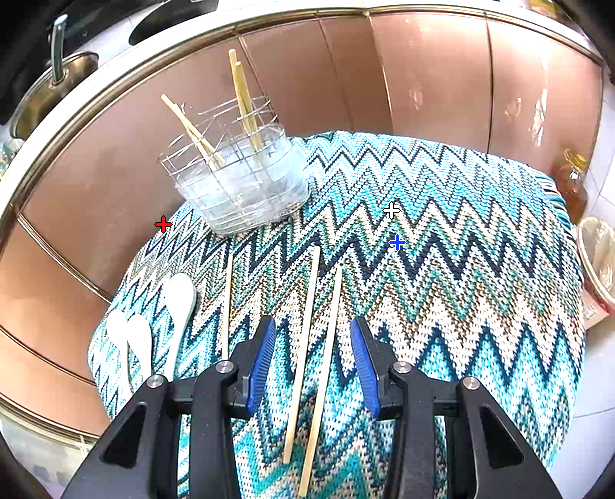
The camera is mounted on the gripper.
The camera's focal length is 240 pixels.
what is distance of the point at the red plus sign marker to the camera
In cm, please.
40.5 centimeters
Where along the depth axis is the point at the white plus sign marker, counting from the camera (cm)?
23.6 centimeters
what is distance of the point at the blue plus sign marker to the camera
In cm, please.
20.9 centimeters
